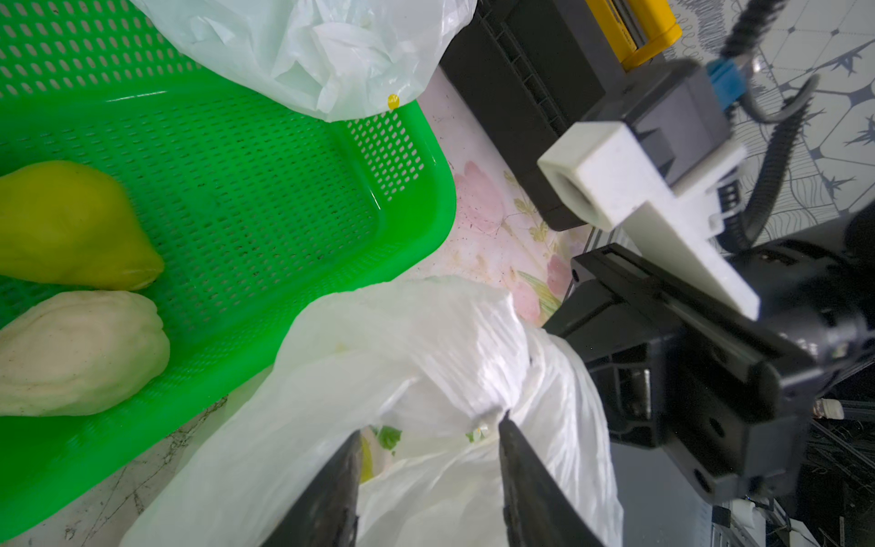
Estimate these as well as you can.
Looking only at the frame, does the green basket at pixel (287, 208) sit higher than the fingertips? Yes.
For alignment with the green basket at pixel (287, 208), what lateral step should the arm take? Left 14 centimeters.
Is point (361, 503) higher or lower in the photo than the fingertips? Lower.
